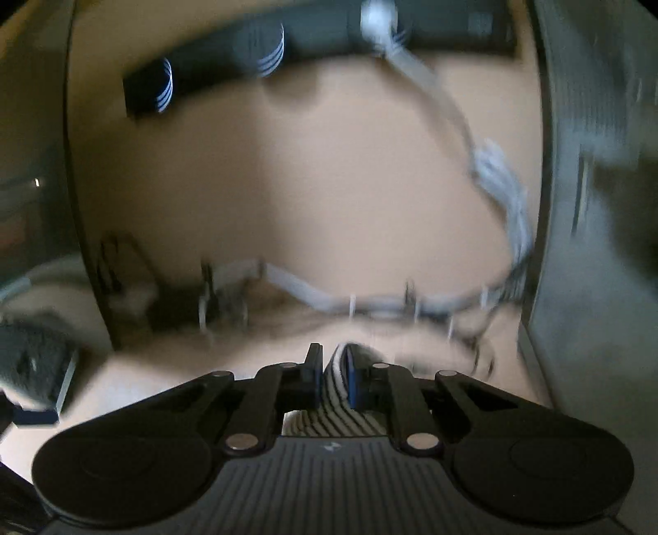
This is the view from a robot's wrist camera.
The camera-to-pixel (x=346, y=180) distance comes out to 307 mm.
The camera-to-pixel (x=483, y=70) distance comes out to 199 mm.
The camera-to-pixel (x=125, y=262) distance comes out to 427 mm.
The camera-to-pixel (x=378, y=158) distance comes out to 283 mm.
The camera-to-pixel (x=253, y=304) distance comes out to 408 mm.
